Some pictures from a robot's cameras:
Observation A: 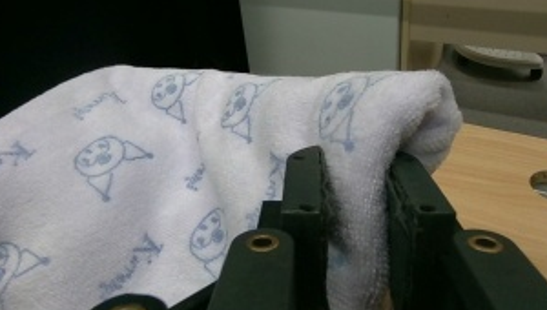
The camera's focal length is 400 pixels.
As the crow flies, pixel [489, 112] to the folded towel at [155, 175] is 163 cm.
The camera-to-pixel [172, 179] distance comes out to 16 cm.
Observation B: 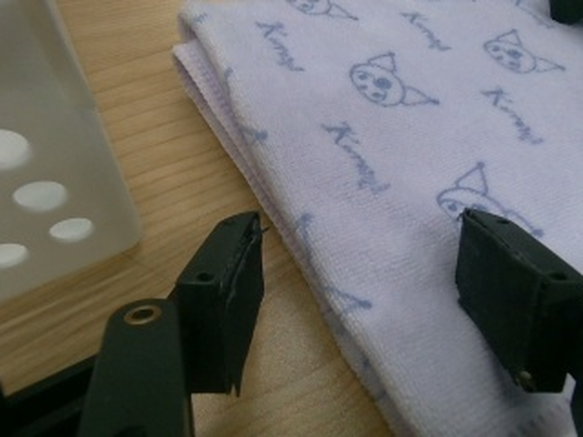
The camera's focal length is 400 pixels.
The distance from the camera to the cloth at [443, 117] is 11 cm.
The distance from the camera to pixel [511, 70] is 13 cm.
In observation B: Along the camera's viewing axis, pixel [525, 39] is 15 cm out.
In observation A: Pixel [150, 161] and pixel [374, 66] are 145 cm apart.
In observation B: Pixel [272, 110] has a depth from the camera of 10 cm.
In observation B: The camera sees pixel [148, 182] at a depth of 14 cm.
